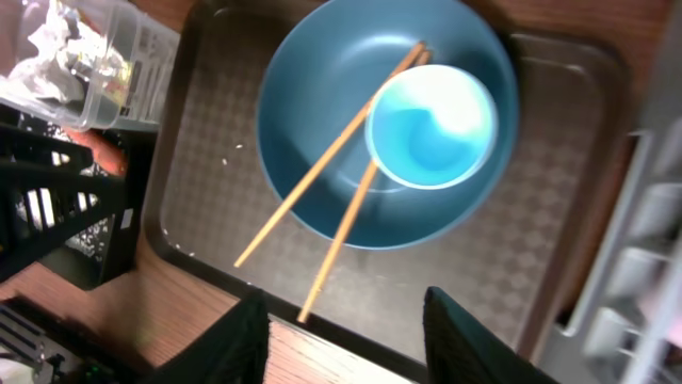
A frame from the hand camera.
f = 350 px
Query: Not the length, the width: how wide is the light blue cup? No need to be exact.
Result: around 8 centimeters
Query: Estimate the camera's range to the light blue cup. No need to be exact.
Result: around 29 centimeters
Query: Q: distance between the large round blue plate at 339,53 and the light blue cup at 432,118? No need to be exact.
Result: around 10 centimeters
